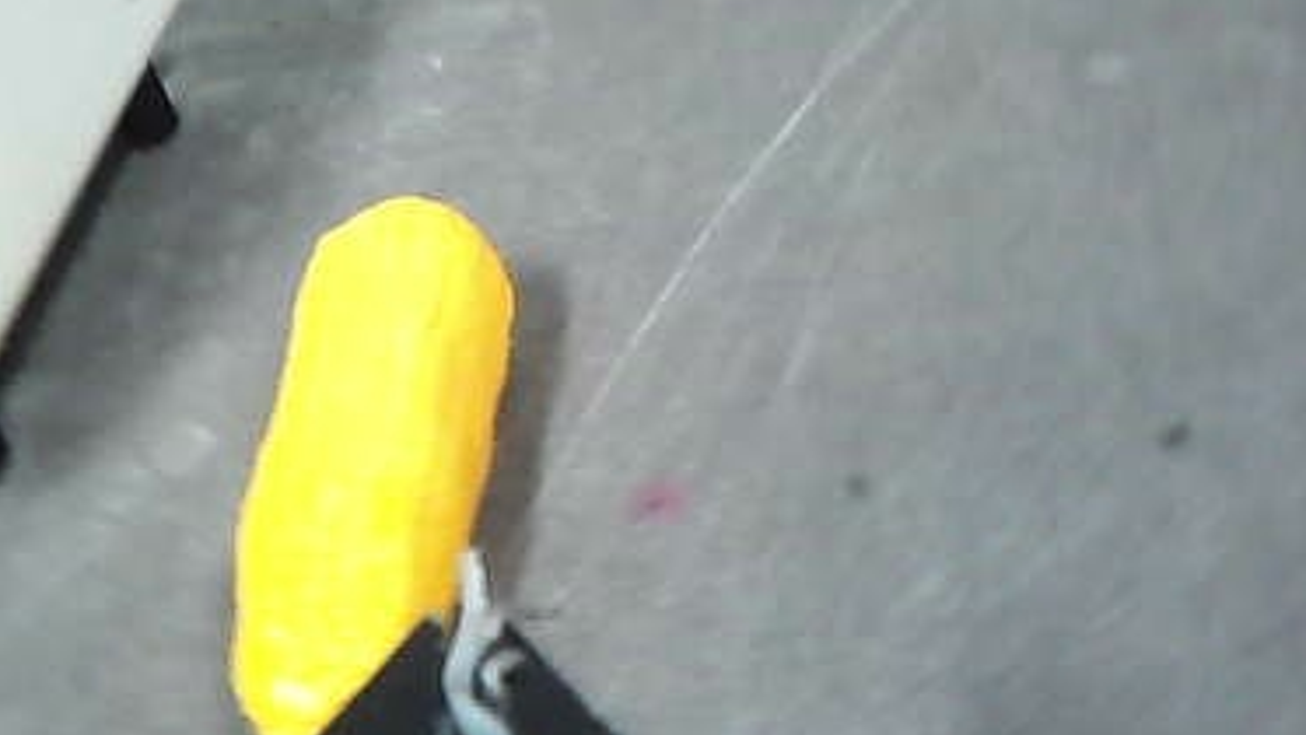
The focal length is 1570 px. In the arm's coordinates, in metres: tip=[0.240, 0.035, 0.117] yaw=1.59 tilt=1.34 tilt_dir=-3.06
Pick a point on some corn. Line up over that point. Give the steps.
Corn: pixel (365, 467)
Where the gripper would land: below the image
Gap right in the image ≈ -0.037 m
Gap up in the image ≈ 0.118 m
Image right, in the arm's axes = (cos(yaw), sin(yaw)) = (cos(1.59), sin(1.59)) = (-0.019, 1.000)
Image up, in the arm's axes = (-sin(yaw), cos(yaw)) = (-1.000, -0.019)
Move = gap right × image right + gap up × image up = -0.037 × (-0.019, 1.000) + 0.118 × (-1.000, -0.019) = (-0.117, -0.039) m
New position = tip + move = (0.240, 0.035) + (-0.117, -0.039) = (0.123, -0.004) m
Distance to move = √((-0.117)² + (-0.039)²) = 0.123 m
Lined up already (within 0.02 m)? 0.123 ≥ 0.02, so no
